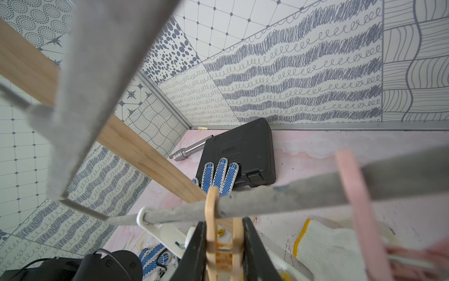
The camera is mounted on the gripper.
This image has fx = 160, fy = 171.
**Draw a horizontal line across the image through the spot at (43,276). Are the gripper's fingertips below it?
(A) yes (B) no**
(B)

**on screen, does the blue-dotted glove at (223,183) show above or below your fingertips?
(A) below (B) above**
(B)

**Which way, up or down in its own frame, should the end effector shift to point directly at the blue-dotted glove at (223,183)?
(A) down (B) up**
(A)

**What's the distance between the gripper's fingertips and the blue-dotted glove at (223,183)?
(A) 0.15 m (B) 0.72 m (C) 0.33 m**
(C)

